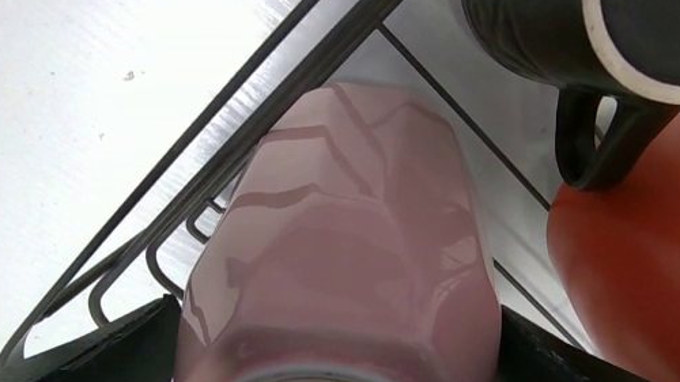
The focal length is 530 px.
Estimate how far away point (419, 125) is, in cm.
17.3
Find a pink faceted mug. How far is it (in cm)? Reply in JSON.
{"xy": [342, 324], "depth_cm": 10.0}
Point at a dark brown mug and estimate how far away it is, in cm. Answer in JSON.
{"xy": [658, 15], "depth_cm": 9.5}
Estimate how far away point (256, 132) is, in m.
0.206
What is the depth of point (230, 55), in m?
0.199
